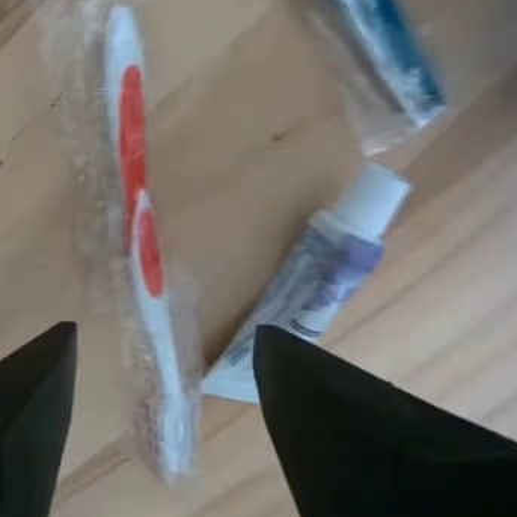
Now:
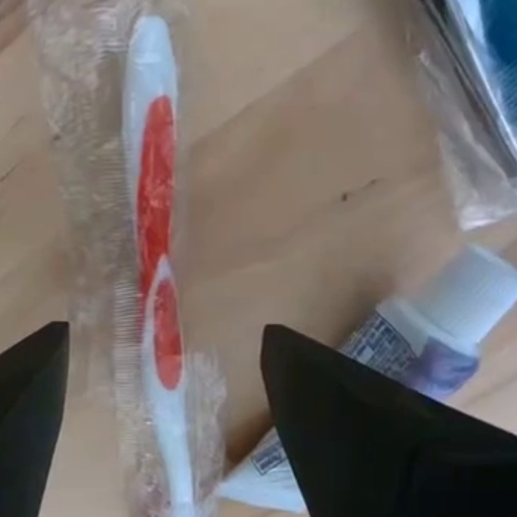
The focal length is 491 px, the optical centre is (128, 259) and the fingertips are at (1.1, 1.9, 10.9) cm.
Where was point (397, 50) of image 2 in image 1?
[302, 24]
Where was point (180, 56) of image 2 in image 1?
[144, 34]
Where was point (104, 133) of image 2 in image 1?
[92, 94]
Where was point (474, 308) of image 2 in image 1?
[374, 207]
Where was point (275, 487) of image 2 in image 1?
[247, 379]
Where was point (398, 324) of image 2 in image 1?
[324, 230]
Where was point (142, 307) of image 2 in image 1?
[129, 227]
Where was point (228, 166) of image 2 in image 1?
[185, 120]
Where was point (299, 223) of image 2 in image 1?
[245, 159]
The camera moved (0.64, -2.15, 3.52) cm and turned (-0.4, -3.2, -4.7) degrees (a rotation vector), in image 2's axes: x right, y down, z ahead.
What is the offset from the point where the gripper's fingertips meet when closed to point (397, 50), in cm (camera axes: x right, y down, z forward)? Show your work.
Match in image 1: (302, 24)
Lens distortion: small
Without the rotation = (302, 24) rotated by (0.4, 3.2, 4.7) degrees = (354, 31)
Parallax in x = 354 - 397 = -43 px
Pixels from centre = 354 - 128 = 226 px
Depth = (focal length · move right - pixels from centre · move ahead) / parallax = (491 · 0.64 - 226 · 3.52) / (-43) = (314.24 - 795.52) / (-43) = -481.28 / (-43) = 11.2 cm
Right of the camera = (x - centre x) · depth / focal length = (397 - 128) · 11.2 / 491 = 6.1 cm
Down from the camera = (y - centre y) · depth / focal length = (50 - 259) · 11.2 / 491 = -4.8 cm
Offset = (right, down, depth) - fingertips = (6.1, -4.8, 11.2) - (1.1, 1.9, 10.9) = (5.0, -6.7, 0.3) cm
Between the fingers? no
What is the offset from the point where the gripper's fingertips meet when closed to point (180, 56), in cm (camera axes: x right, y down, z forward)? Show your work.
Match in image 1: (144, 34)
Lens distortion: small
Without the rotation = (144, 34) rotated by (0.4, 3.2, 4.7) degrees = (190, 32)
Parallax in y = 32 - 56 = -24 px
Pixels from centre = 32 - 259 = -227 px
Depth = (focal length · move down - pixels from centre · move ahead) / parallax = (491 · (-2.15) - (-227) · 3.52) / (-24) = (-1055.65 - (-799.04)) / (-24) = -256.61 / (-24) = 10.7 cm
Right of the camera = (x - centre x) · depth / focal length = (180 - 128) · 10.7 / 491 = 1.1 cm
Down from the camera = (y - centre y) · depth / focal length = (56 - 259) · 10.7 / 491 = -4.4 cm
Offset = (right, down, depth) - fingertips = (1.1, -4.4, 10.7) - (1.1, 1.9, 10.9) = (0.0, -6.3, -0.2) cm
Between the fingers? no
